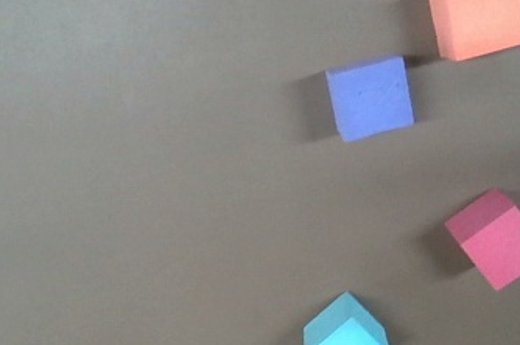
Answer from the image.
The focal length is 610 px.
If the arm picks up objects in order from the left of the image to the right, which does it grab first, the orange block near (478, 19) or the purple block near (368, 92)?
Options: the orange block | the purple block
the purple block
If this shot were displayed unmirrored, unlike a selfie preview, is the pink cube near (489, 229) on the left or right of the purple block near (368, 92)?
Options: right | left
right
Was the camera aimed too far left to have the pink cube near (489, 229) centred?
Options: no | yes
yes
